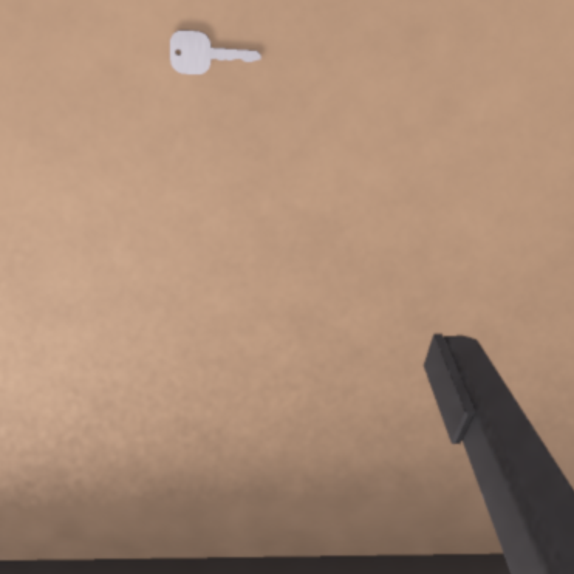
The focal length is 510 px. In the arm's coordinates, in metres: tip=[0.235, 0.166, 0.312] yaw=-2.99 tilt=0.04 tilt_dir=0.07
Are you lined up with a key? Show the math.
Key: at (201, 51)
Where the gripper would land: (241, 24)
Error right in the image ≈ -0.024 m
Error up in the image ≈ -0.014 m
Image right, in the arm's axes = (cos(yaw), sin(yaw)) = (cos(-2.99), sin(-2.99)) = (-0.989, -0.151)
Image up, in the arm's axes = (-sin(yaw), cos(yaw)) = (0.151, -0.989)
Move = error right · image right + error up · image up = -0.024 · (-0.989, -0.151) + (-0.014) · (0.151, -0.989) = (0.022, 0.017) m
Target = tip + move = (0.235, 0.166) + (0.022, 0.017) = (0.257, 0.183) m
Length of the move = √(0.022² + 0.017²) = 0.028 m
Lined up (within 0.02 m)? 0.028 ≥ 0.02, so no
